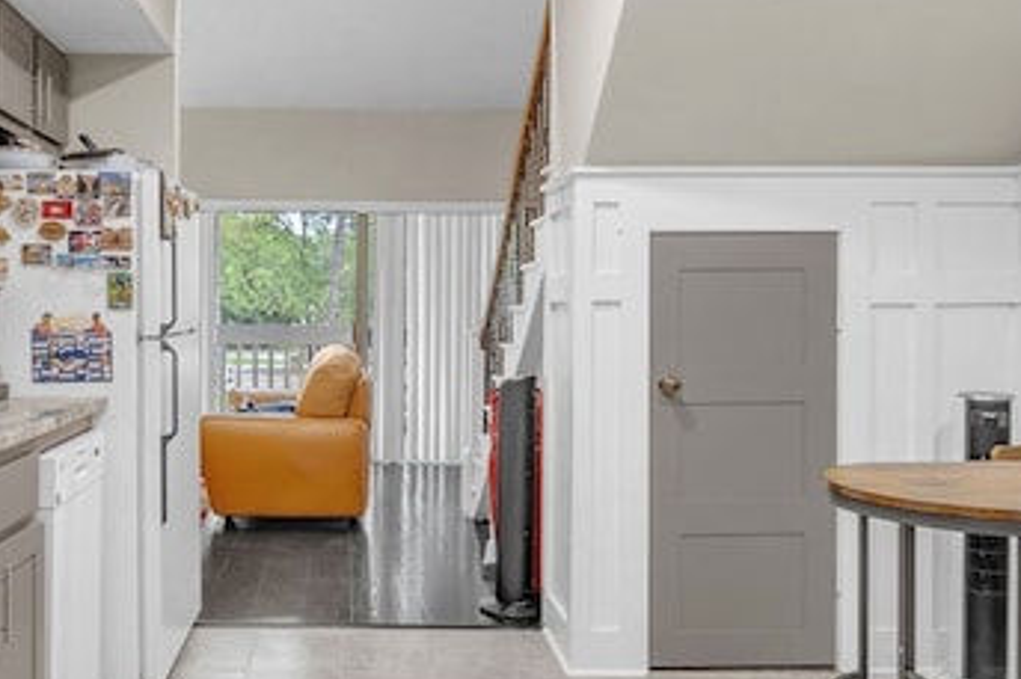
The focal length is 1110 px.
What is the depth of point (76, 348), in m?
3.395
